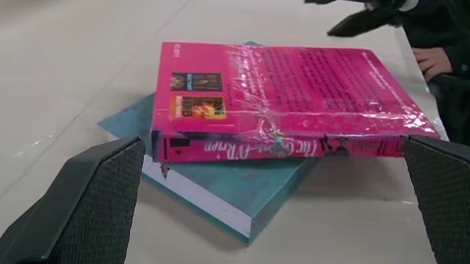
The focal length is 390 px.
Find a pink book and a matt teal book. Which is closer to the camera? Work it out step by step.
Pink book: pixel (233, 102), depth ~ 31.9 cm
Matt teal book: pixel (239, 194), depth ~ 26.9 cm
Depths: 26.9 < 31.9
Closer: matt teal book
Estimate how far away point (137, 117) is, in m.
0.327
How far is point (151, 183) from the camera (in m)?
0.308
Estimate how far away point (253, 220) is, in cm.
25.8
